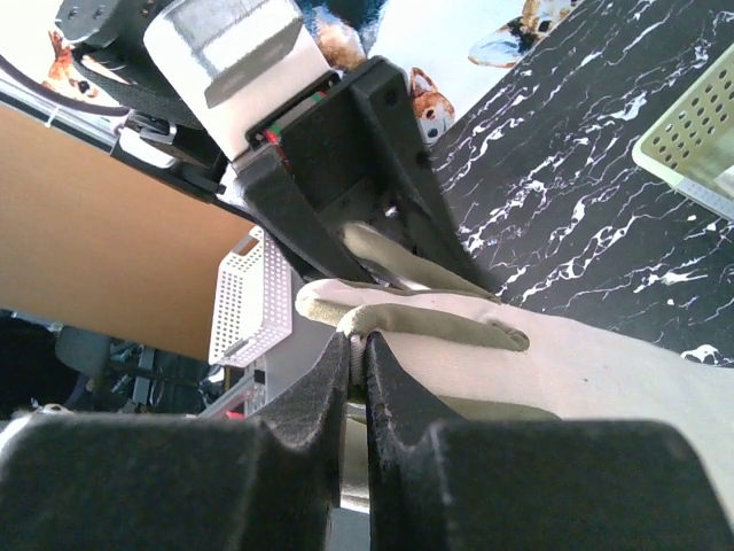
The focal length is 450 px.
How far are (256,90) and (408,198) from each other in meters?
0.082

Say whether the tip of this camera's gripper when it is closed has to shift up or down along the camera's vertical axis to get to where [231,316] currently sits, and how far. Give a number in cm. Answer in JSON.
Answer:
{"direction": "down", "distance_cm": 6.4}

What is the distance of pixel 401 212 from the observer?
0.750ft

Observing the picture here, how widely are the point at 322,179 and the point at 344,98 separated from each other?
0.123ft

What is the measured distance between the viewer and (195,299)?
1.308 m

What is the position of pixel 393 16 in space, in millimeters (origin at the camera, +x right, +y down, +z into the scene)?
(41, -415, 702)

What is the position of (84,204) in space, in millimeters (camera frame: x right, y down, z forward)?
(-652, -174, 1025)

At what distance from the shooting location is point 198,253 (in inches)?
46.56

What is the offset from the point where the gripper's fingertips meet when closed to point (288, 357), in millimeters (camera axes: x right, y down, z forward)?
(-159, 138, 770)

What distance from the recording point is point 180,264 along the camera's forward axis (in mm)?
1204

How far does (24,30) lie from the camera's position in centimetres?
63.0

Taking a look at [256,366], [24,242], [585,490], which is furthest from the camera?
[24,242]

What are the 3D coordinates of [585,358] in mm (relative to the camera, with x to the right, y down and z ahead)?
(87, 31, 179)

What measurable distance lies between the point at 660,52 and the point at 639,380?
1.773 ft

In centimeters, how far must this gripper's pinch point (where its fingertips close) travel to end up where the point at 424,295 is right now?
4.3

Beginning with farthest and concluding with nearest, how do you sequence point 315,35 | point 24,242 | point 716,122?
point 24,242 → point 315,35 → point 716,122

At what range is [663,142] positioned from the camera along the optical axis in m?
0.436

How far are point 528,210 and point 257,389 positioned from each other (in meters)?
0.654

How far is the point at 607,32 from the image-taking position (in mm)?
615

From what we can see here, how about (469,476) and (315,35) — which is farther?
(315,35)

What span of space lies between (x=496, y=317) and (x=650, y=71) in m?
0.542

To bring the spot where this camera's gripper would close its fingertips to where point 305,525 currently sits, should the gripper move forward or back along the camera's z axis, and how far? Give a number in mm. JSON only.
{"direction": "back", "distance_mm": 97}

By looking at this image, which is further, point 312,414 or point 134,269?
point 134,269

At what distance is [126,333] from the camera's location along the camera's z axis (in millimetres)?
1390

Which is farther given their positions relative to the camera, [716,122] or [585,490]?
[716,122]

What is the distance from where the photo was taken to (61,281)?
1189mm

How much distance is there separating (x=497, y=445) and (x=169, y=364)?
3.822 metres
